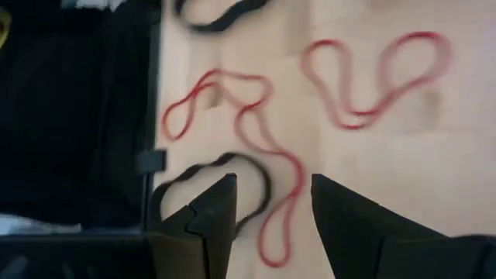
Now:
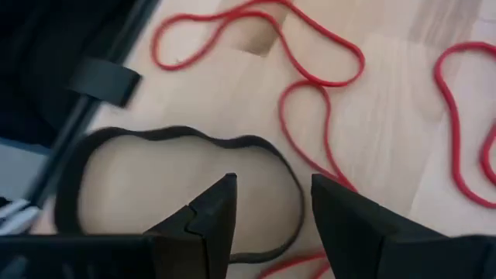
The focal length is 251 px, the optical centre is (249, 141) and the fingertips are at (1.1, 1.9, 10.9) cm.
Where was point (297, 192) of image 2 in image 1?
[262, 173]
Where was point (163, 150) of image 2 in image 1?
[192, 183]
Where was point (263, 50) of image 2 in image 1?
[217, 103]
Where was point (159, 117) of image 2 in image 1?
[183, 166]
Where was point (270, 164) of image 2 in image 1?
[243, 163]
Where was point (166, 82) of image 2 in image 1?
[179, 145]
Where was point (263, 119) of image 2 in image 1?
[230, 140]
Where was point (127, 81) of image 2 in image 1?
[160, 156]
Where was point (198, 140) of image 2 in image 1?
[206, 169]
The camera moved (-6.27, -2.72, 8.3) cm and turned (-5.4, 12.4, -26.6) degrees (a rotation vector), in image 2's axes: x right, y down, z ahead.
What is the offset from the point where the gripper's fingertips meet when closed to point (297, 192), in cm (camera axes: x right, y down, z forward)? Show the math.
Match in image 1: (262, 173)
Lens distortion: small
Corrected for the turn = (262, 173) rotated by (5.4, -12.4, 26.6) degrees = (199, 140)
Disparity in x = 199 − 297 = -98 px
Pixels from centre = 199 − 249 = -50 px
Depth = (focal length × move right − pixels from centre × move ahead) / disparity = (251 × (-6.27) − (-50) × 8.3) / (-98) = (-1573.77 − (-415)) / (-98) = -1158.77 / (-98) = 11.8 cm
Right of the camera = (x − centre x) × depth / focal length = (297 − 249) × 11.8 / 251 = 2.3 cm
Down from the camera = (y − centre y) × depth / focal length = (192 − 141) × 11.8 / 251 = 2.4 cm
From the fingertips = (right, down, depth) − fingertips = (2.3, 2.4, 11.8) − (1.1, 1.9, 10.9) = (1.2, 0.5, 0.9) cm
Would the fingertips close on that exact spot? maybe
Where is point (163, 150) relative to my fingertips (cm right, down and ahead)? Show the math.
Match in image 1: (192, 183)
Lens distortion: small
Corrected for the turn = (192, 183) rotated by (5.4, -12.4, 26.6) degrees = (125, 117)
Disparity in x = 125 − 163 = -38 px
Pixels from centre = 125 − 249 = -124 px
Depth = (focal length × move right − pixels from centre × move ahead) / disparity = (251 × (-6.27) − (-124) × 8.3) / (-38) = (-1573.77 − (-1029.2)) / (-38) = -544.57 / (-38) = 14.3 cm
Right of the camera = (x − centre x) × depth / focal length = (163 − 249) × 14.3 / 251 = -4.9 cm
Down from the camera = (y − centre y) × depth / focal length = (150 − 141) × 14.3 / 251 = 0.5 cm
From the fingertips = (right, down, depth) − fingertips = (-4.9, 0.5, 14.3) − (1.1, 1.9, 10.9) = (-6.0, -1.4, 3.4) cm
Would the fingertips close on that exact spot? no
